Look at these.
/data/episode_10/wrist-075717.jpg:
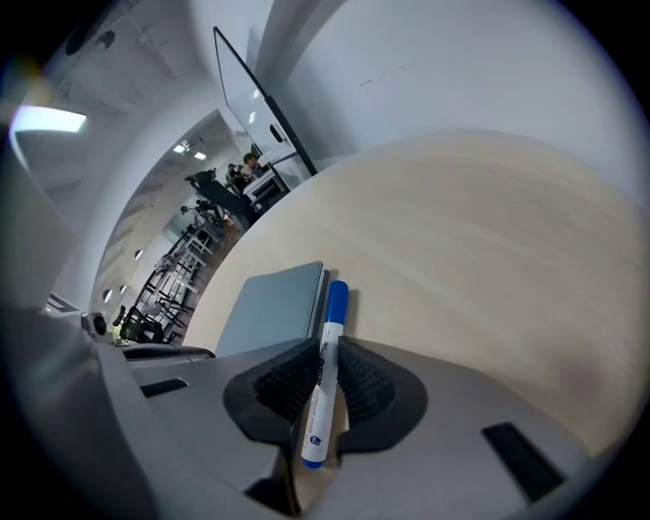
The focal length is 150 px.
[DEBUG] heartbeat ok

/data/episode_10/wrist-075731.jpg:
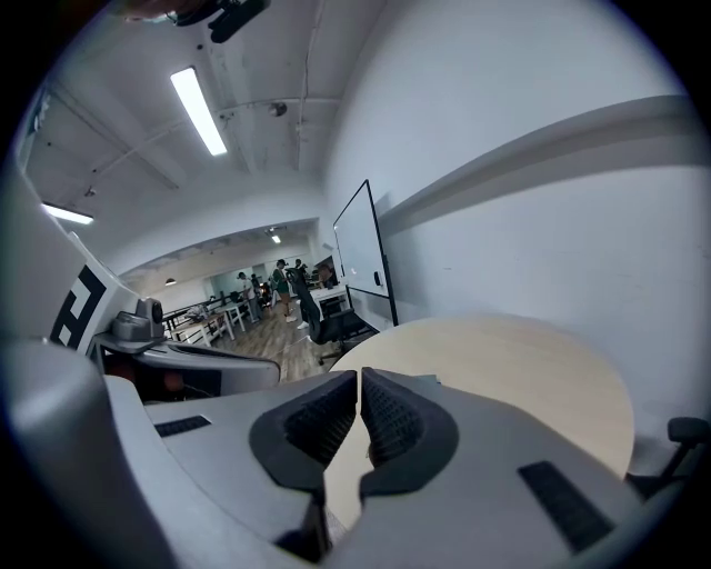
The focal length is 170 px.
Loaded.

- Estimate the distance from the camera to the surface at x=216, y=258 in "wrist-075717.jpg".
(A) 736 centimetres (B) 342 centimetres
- (B)
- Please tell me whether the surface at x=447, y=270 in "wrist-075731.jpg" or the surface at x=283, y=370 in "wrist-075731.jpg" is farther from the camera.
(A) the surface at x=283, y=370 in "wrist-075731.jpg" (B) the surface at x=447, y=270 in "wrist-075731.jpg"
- (A)
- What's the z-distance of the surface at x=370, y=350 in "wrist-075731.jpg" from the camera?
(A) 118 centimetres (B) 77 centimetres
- (B)
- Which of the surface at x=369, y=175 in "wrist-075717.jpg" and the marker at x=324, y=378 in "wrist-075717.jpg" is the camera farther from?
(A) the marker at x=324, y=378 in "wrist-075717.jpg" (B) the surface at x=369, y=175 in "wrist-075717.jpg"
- (B)
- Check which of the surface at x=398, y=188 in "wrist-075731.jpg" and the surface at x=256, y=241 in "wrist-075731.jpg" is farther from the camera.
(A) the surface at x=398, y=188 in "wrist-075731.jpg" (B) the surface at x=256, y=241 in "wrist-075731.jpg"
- (B)
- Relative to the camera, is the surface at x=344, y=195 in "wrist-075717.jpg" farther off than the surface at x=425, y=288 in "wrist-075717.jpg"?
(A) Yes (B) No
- (A)
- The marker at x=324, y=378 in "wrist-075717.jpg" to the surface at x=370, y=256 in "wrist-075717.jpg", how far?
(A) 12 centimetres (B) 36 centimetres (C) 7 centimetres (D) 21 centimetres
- (A)
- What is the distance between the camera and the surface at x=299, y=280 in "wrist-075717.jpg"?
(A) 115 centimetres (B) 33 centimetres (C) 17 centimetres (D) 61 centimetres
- (C)
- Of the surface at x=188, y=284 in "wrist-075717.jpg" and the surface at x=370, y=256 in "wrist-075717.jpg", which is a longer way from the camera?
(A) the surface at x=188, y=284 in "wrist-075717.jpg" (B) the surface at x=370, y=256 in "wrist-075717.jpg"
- (A)
